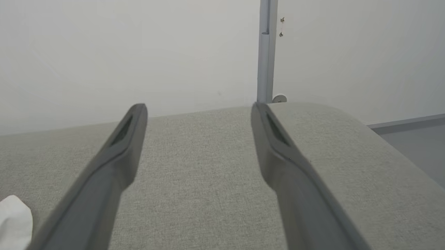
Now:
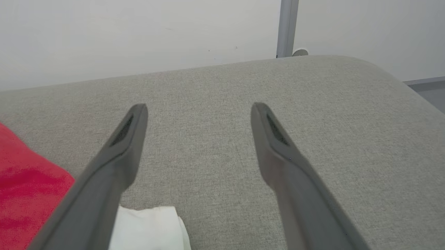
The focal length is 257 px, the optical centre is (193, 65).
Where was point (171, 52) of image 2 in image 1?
[159, 99]
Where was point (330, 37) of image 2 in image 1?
[306, 85]
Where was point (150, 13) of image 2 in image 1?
[139, 63]
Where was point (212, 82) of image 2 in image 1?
[195, 129]
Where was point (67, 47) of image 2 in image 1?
[59, 94]
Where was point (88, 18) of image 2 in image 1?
[81, 67]
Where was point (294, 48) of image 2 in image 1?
[273, 96]
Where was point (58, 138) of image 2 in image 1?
[48, 184]
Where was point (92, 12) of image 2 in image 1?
[86, 61]
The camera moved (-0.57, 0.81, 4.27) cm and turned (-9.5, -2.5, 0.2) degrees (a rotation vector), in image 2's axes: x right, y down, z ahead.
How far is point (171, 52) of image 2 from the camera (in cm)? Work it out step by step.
Same point in image 1: (159, 99)
Lens distortion: small
Corrected for the turn = (159, 99) rotated by (9.5, 2.5, -0.2) degrees = (171, 56)
Parallax in y = 56 − 52 = 4 px, too small to triangulate
Depth ≈ 61.2 cm
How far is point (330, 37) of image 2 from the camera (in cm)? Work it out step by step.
Same point in image 1: (306, 85)
Lens distortion: small
Corrected for the turn = (306, 85) rotated by (9.5, 2.5, -0.2) degrees = (320, 42)
Parallax in x = 320 − 330 = -10 px
Pixels from centre = 320 − 193 = 127 px
Depth = (focal length × move right − pixels from centre × move ahead) ÷ parallax = (257 × (-0.57) − 127 × 4.27) ÷ (-10) = (-146.49 − 542.29) ÷ (-10) = -688.78 ÷ (-10) = 68.9 cm
